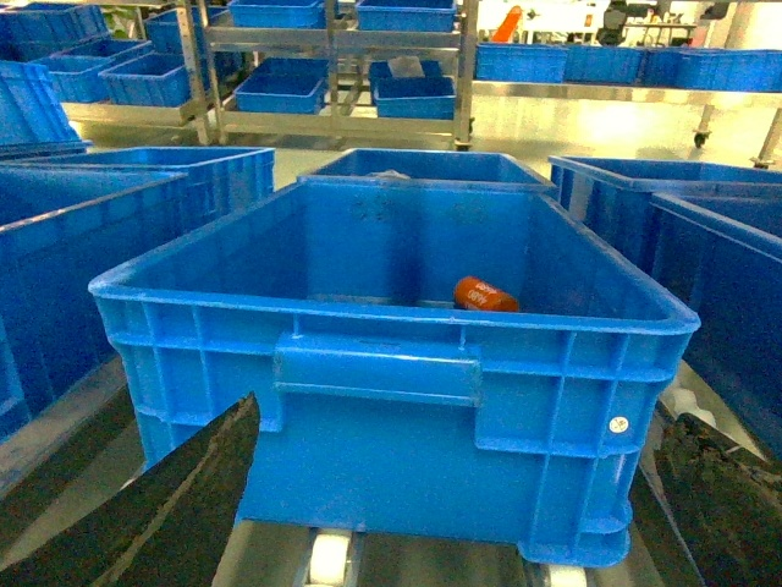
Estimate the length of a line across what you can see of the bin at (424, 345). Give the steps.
True size: about 30.1 cm
Opposite edges: (97, 302), (672, 378)
Size in the image = sqrt((672 - 97)^2 + (378 - 302)^2) = 580 px
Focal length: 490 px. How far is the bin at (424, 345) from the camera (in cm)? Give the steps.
Depth = focal length * true size / size in the image = 490 * 30.1 / 580 = 25.4 cm
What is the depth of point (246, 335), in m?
0.256
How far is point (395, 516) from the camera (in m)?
0.302
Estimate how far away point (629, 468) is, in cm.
27.6
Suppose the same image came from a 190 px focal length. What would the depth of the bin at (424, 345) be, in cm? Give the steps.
Depth = focal length * true size / size in the image = 190 * 30.1 / 580 = 9.9 cm
